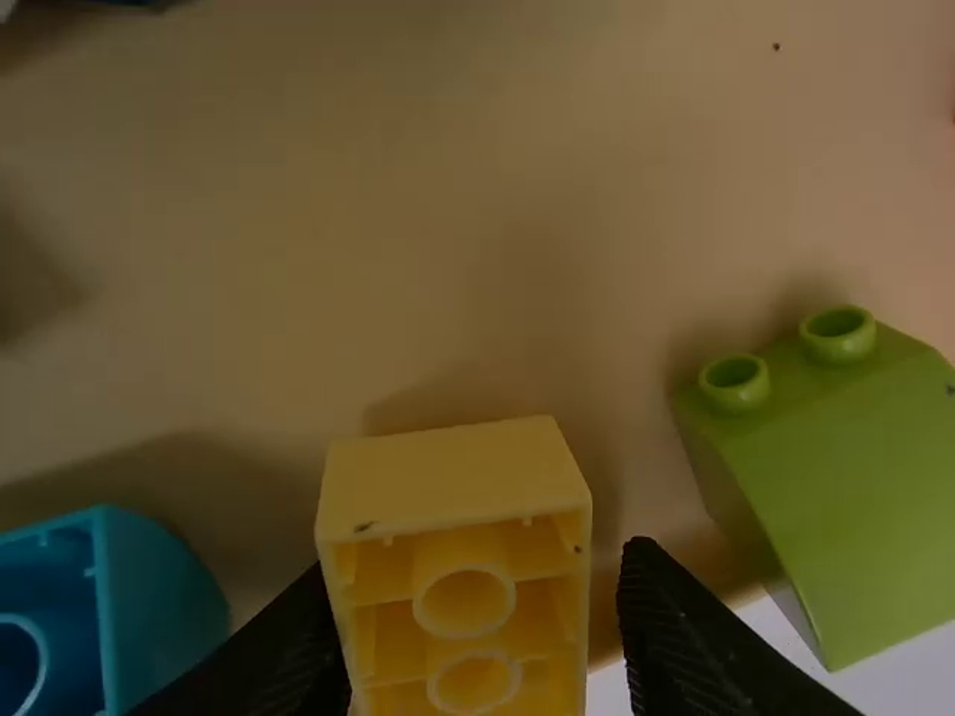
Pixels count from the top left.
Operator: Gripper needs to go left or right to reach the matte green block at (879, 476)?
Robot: right
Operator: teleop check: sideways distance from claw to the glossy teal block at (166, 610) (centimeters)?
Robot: 4 to the left
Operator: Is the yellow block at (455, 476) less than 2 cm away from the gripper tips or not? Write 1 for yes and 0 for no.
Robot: 0
